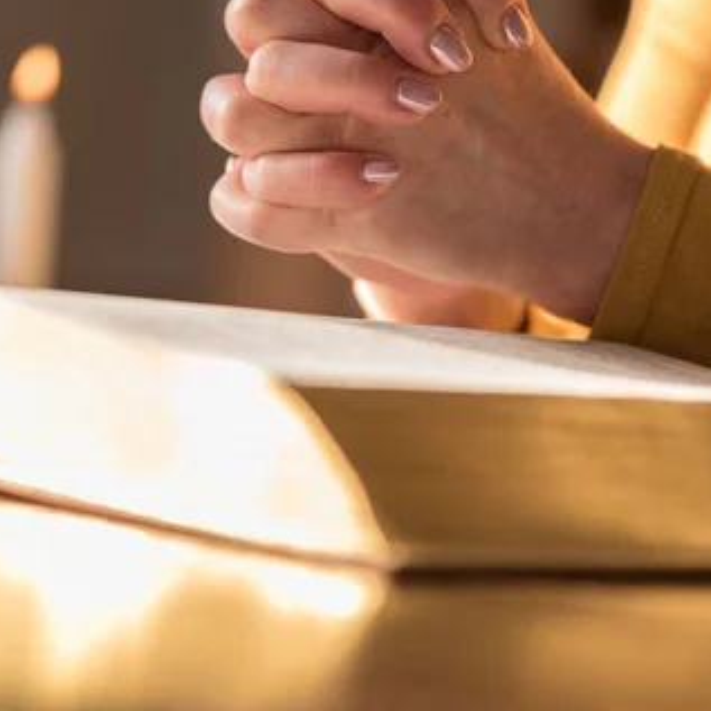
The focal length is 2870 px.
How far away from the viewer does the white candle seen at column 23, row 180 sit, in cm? 90
